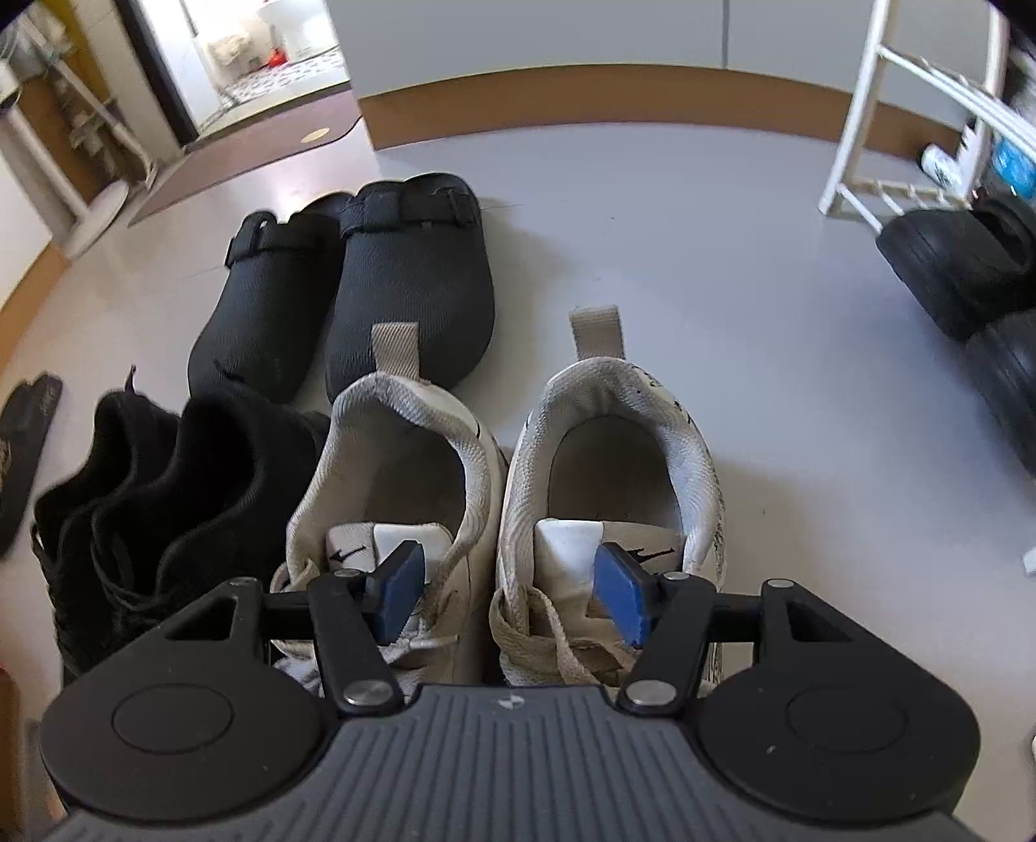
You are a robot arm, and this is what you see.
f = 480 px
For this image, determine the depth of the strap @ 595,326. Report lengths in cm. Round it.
19
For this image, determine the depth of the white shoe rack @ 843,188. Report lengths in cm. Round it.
36
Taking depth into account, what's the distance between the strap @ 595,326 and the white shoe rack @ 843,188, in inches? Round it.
16
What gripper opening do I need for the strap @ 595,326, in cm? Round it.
2
